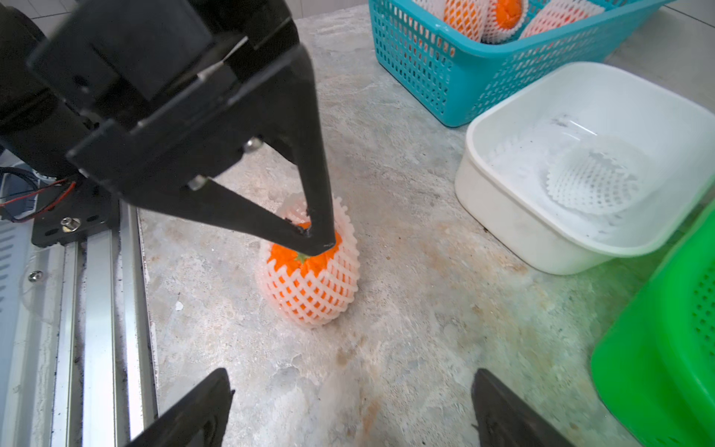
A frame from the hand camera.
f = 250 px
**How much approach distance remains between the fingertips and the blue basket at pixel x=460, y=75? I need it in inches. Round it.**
10

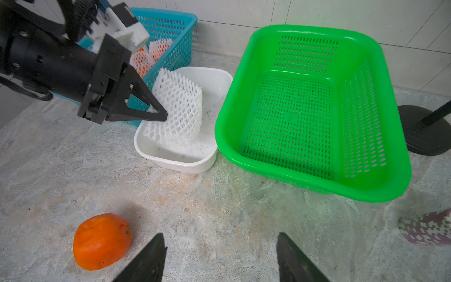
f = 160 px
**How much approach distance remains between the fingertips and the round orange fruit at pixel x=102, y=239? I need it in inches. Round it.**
3

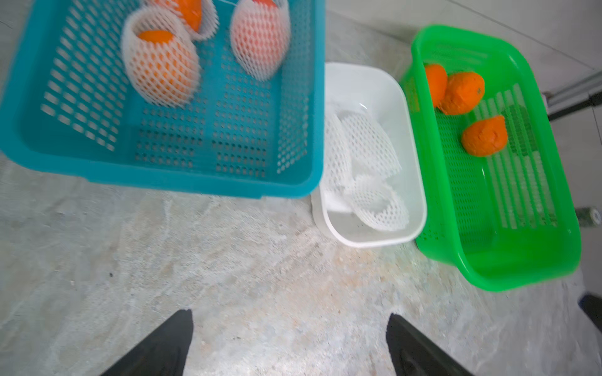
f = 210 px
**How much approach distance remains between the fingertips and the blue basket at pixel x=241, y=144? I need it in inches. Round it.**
9

